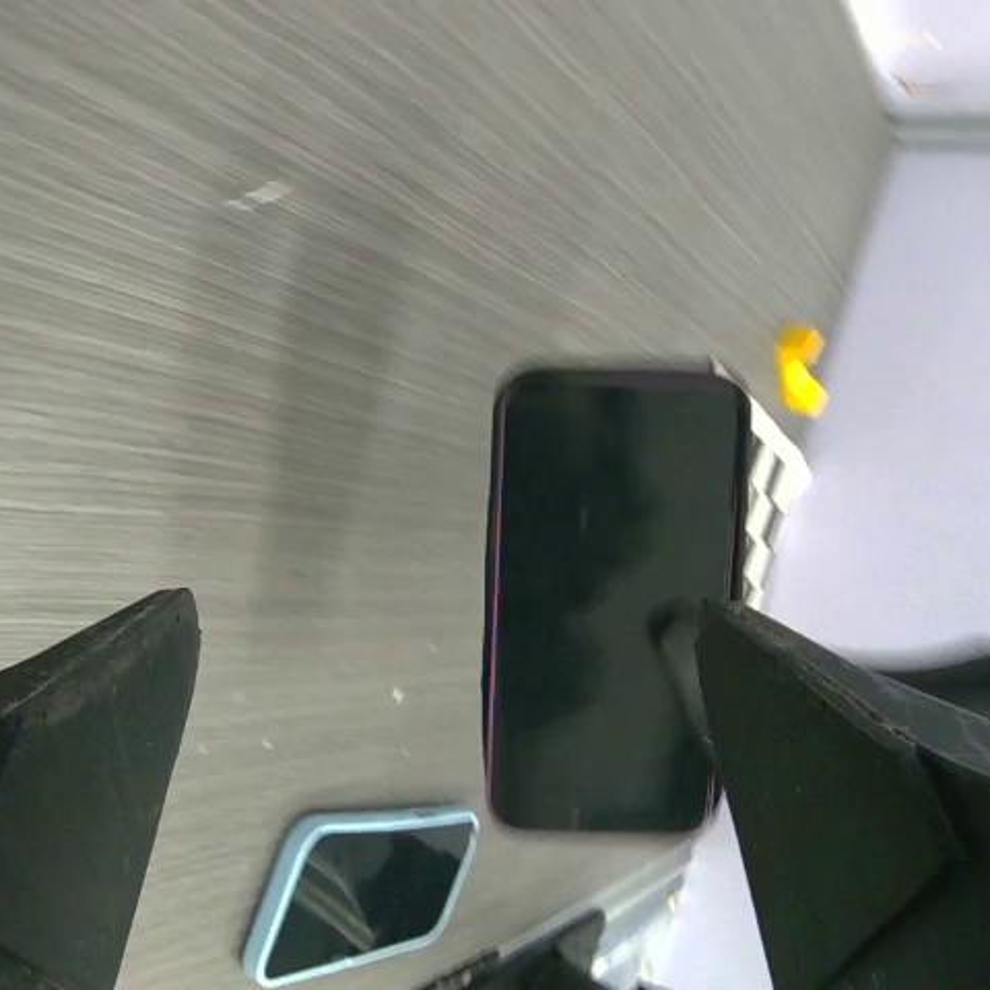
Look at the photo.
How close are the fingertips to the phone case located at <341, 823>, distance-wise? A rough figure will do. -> 29 centimeters
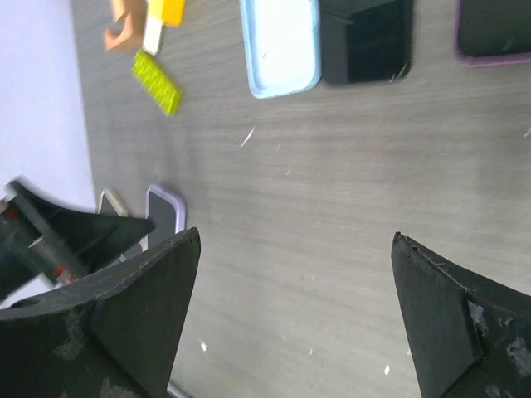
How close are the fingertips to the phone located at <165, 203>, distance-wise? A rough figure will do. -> 35 centimeters
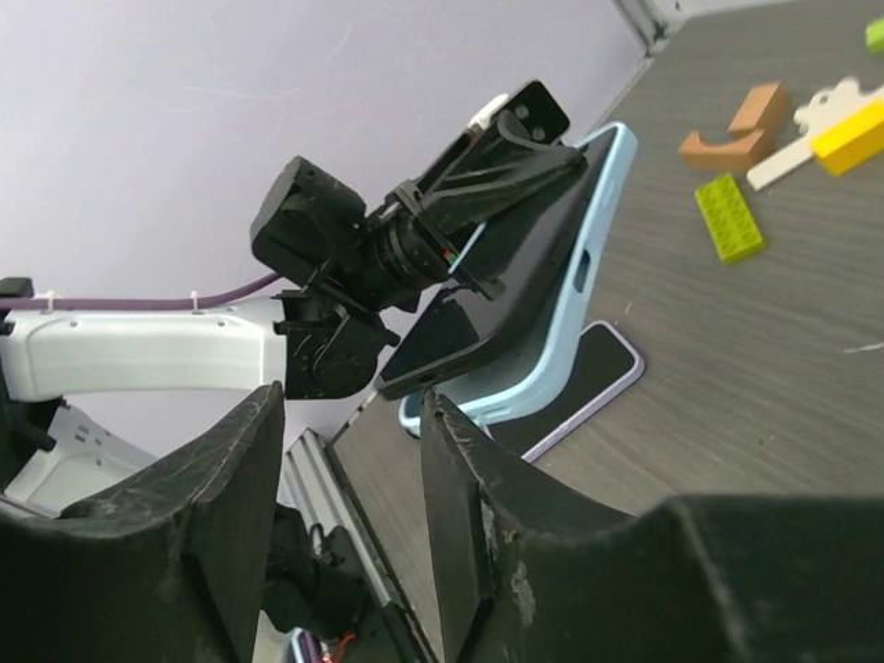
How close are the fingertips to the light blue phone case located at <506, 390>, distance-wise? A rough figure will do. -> 7 centimeters
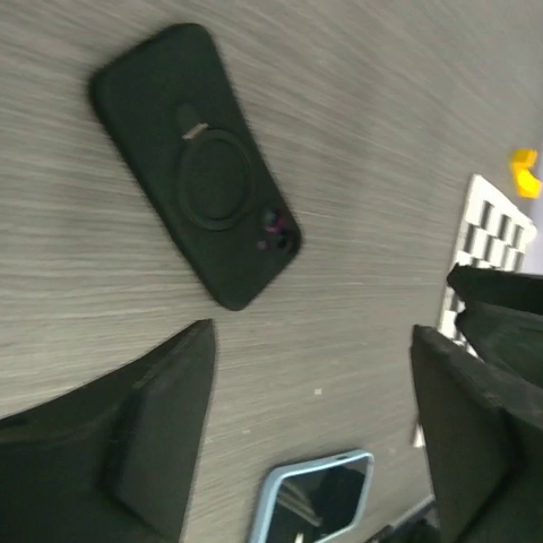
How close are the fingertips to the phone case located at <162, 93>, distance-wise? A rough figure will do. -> 16 centimeters
